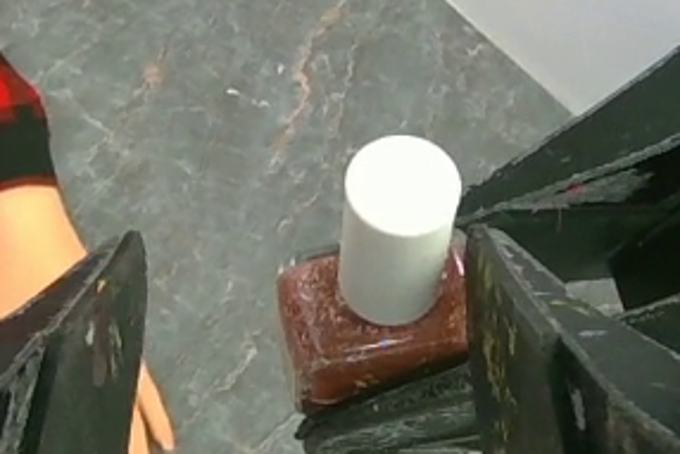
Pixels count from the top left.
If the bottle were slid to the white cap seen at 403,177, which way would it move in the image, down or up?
Up
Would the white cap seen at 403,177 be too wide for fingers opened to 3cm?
No
